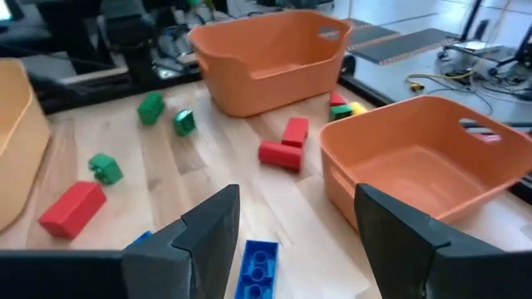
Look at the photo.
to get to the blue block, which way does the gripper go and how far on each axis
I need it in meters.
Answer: Left 0.023 m / down 0.130 m / forward 0.096 m.
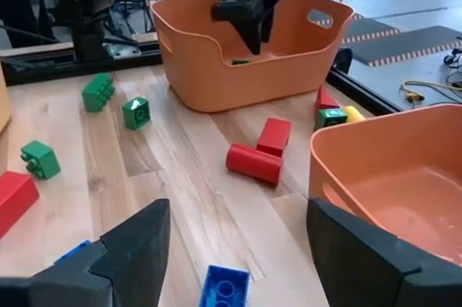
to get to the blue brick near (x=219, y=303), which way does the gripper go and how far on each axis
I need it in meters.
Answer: Left 0.001 m / down 0.121 m / forward 0.083 m.
